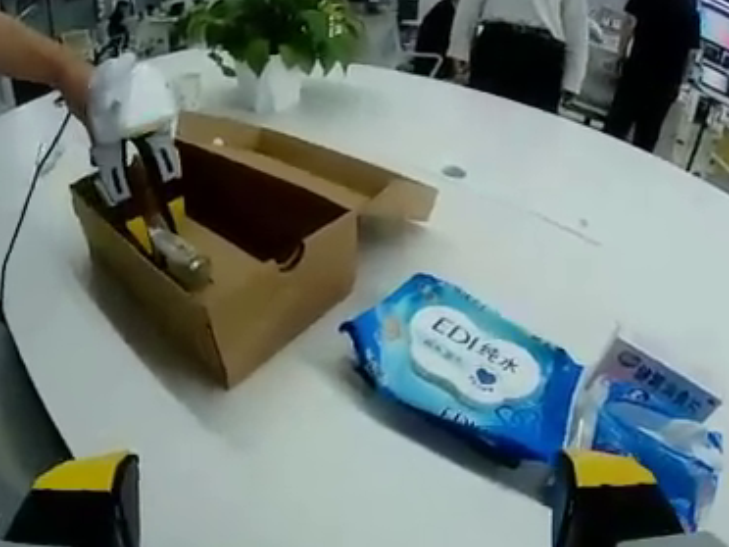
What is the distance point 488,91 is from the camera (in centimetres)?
149.4

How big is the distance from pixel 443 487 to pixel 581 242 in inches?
15.06

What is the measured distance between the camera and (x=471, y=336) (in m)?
0.315

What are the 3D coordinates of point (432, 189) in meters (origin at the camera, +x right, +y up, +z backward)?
(0.074, 0.091, -0.438)

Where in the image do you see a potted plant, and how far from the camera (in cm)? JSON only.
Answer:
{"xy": [279, 32], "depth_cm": 68.4}

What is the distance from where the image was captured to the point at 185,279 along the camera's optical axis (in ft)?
1.207

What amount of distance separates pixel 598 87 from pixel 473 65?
175.1 cm

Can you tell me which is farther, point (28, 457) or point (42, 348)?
point (42, 348)

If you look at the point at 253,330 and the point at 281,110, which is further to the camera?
the point at 281,110

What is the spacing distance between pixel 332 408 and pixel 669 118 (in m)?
3.065

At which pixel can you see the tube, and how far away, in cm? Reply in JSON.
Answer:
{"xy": [177, 255], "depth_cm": 36.6}

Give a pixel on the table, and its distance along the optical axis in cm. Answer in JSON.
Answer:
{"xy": [361, 540], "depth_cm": 21.8}

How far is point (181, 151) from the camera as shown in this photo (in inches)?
18.18

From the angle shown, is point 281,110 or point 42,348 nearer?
point 42,348

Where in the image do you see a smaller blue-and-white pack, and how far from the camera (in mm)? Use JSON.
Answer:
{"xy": [659, 422], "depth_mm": 217}

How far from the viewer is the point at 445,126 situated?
0.799 m

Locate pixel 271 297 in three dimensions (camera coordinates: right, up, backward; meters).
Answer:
(-0.067, -0.017, -0.294)

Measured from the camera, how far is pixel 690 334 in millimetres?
366

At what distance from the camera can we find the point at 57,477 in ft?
0.247

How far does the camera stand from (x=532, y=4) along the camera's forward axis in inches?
47.01

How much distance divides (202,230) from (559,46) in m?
1.497

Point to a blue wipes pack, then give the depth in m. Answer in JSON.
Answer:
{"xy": [467, 365], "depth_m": 0.290}

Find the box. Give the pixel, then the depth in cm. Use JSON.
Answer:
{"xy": [226, 251], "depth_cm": 42.9}
